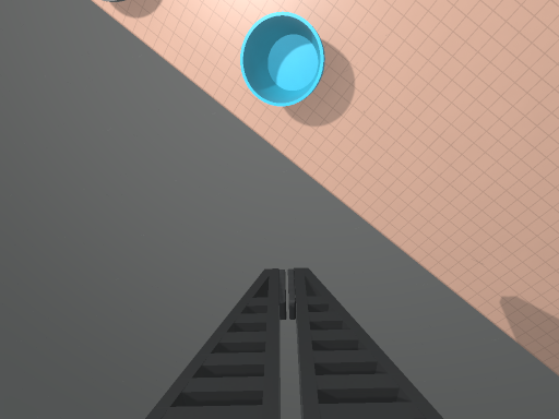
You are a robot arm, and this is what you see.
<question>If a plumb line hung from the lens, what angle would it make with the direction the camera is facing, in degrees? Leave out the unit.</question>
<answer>26</answer>
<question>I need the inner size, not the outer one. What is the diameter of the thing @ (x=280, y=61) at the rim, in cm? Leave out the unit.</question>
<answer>8.5</answer>
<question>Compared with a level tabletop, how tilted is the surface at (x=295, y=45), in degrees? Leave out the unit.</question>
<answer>0</answer>
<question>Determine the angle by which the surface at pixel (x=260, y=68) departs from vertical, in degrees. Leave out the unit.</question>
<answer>17</answer>
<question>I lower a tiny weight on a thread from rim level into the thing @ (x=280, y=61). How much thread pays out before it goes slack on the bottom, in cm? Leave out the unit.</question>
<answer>5.6</answer>
